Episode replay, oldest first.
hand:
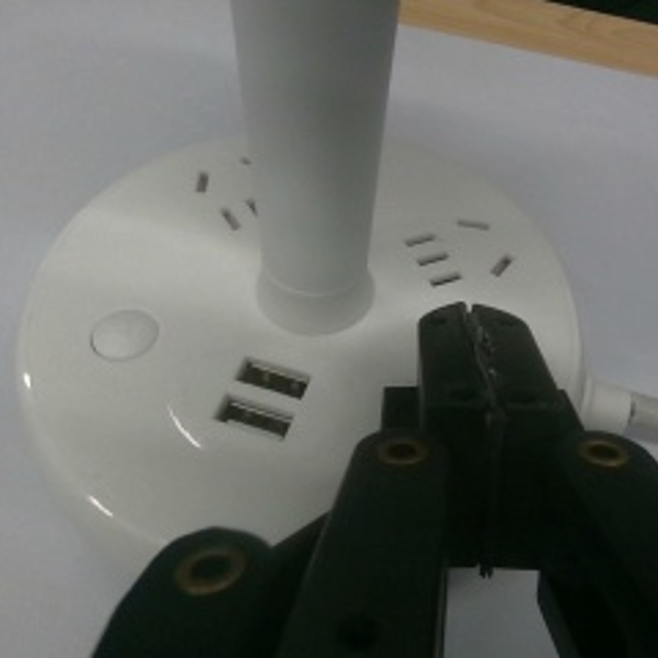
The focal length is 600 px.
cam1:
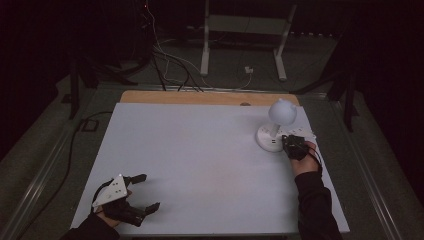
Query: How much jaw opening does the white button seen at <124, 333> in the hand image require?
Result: about 12 mm
